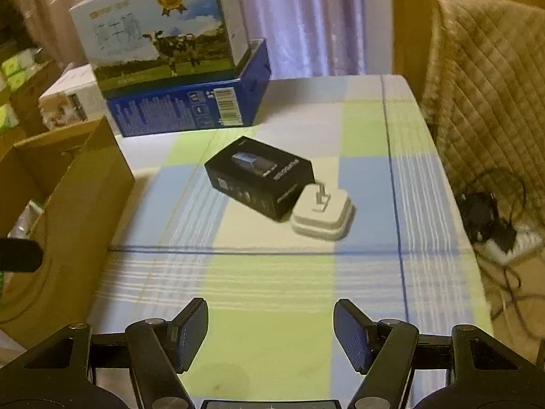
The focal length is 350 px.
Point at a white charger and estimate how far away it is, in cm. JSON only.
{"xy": [323, 216], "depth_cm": 38.6}
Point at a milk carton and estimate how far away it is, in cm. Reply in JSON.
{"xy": [161, 33], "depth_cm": 47.2}
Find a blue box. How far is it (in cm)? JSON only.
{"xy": [189, 102], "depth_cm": 56.4}
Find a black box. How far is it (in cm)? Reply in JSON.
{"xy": [260, 183], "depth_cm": 41.4}
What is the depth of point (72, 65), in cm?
114.7
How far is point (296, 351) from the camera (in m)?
0.313
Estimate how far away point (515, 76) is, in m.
0.517
